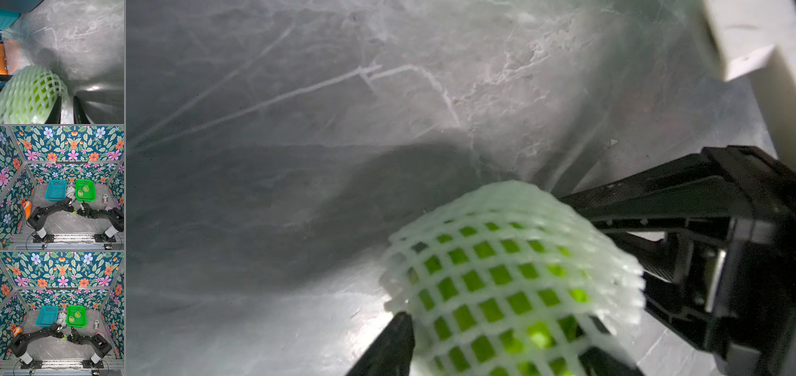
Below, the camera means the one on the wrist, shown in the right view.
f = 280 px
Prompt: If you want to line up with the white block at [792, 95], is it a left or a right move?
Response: right

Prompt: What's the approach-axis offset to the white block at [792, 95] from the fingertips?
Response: about 4 cm

